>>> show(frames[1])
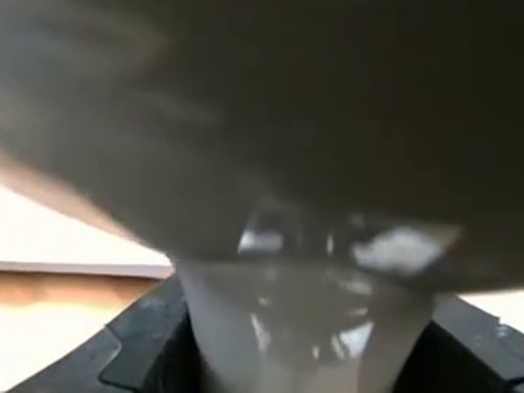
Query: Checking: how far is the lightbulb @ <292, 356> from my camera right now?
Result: 6.5 centimeters
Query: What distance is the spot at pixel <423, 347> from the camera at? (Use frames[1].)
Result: 8.0 centimeters
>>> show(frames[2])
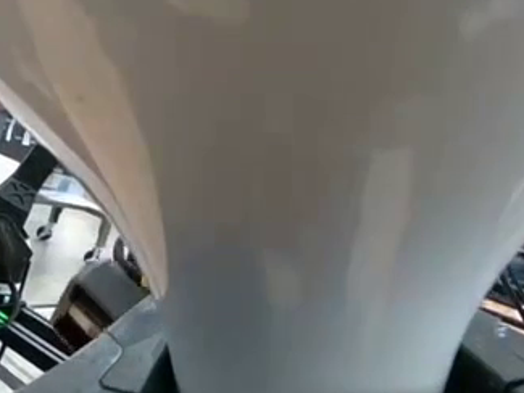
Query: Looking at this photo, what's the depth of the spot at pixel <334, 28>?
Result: 4.4 centimeters
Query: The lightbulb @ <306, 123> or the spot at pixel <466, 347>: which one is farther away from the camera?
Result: The spot at pixel <466, 347>
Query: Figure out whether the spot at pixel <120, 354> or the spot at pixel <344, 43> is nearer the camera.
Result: The spot at pixel <344, 43>
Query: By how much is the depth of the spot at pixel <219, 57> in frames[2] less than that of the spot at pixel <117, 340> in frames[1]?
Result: 2.4 centimeters
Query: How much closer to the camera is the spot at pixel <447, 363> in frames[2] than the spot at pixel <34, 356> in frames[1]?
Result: 11.4 centimeters
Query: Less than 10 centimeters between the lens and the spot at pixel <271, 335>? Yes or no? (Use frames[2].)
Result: Yes
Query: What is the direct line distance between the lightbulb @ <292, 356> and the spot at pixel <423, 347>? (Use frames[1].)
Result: 2.6 centimeters
